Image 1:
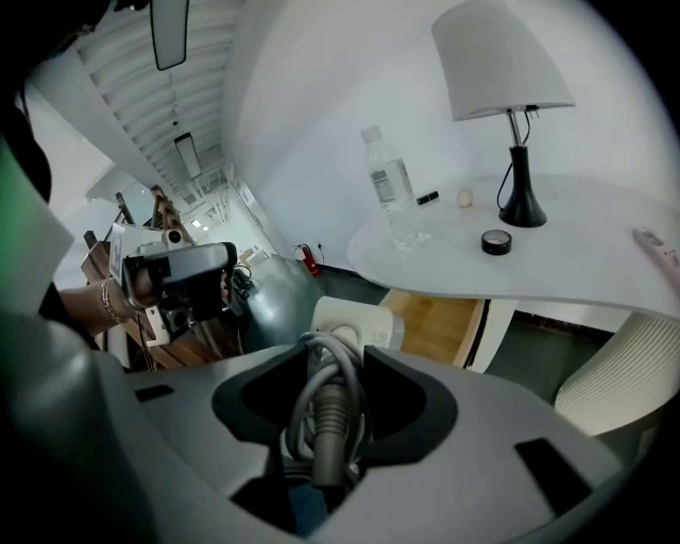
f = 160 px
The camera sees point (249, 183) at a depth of two hundred eight centimetres.
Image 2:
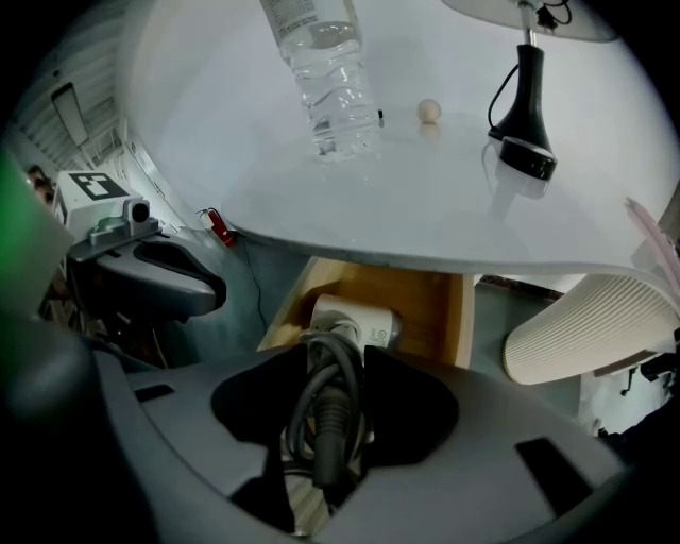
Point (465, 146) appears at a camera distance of eleven centimetres.
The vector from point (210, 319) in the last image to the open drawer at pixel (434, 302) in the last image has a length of one hundred forty-six centimetres.
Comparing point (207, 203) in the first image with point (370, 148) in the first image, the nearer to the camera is point (370, 148) in the first image.
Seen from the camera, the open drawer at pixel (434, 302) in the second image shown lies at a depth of twenty-five centimetres.
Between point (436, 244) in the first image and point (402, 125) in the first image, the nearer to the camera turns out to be point (436, 244) in the first image.
